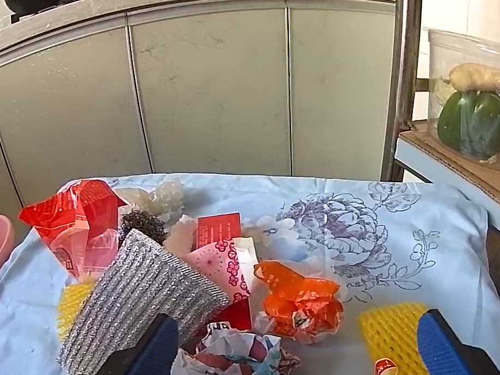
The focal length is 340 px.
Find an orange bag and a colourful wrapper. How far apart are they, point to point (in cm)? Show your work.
Orange bag: pixel (303, 309), depth ≈ 19.6 cm
Colourful wrapper: pixel (77, 223), depth ≈ 22.8 cm
Difference across the image ≈ 18.8 cm
Depth difference = 22.8 - 19.6 = 3.2 cm
Straight-line distance = √(difference across the image² + depth difference²) = √(18.8² + 3.2²) = 19.1 cm
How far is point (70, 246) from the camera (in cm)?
23.8
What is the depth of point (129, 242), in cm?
21.1
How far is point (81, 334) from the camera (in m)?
0.19
